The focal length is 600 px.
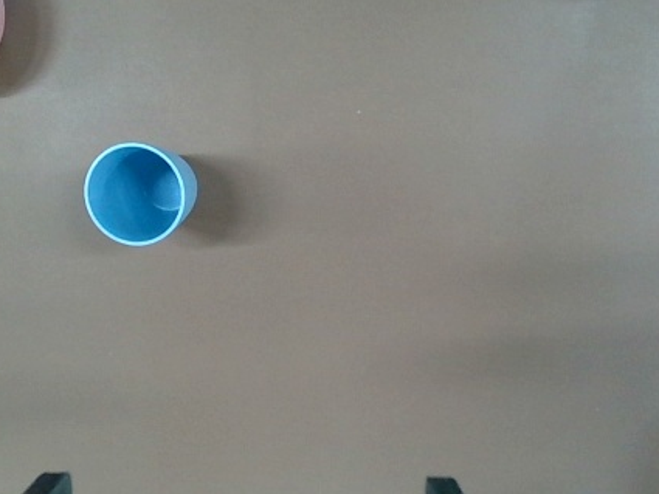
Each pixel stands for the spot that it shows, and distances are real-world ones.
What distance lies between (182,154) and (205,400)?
245 millimetres

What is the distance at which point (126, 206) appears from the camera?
0.511m

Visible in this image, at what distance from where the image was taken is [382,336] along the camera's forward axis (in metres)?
0.584

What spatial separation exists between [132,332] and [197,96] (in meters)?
0.236

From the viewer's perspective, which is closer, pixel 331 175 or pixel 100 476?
pixel 331 175

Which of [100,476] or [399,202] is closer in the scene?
[399,202]

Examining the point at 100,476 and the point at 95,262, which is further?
the point at 100,476

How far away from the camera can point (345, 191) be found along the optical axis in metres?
0.560

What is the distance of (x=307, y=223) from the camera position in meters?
0.564

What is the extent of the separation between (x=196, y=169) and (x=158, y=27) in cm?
12.9

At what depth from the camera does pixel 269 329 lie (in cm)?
58.1

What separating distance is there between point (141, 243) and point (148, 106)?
154 millimetres

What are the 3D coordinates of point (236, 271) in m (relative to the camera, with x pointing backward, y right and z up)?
(-0.572, -0.090, -0.024)

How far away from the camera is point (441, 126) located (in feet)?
1.807

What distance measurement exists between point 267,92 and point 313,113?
0.151 feet

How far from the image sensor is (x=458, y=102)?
21.54 inches

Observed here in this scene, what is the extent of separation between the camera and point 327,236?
56.7 centimetres

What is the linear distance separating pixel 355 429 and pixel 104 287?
287 millimetres

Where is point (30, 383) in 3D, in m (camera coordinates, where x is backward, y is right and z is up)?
(-0.590, -0.307, -0.140)

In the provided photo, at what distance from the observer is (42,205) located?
559 millimetres

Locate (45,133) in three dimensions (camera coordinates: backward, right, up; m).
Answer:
(-0.548, -0.265, 0.106)
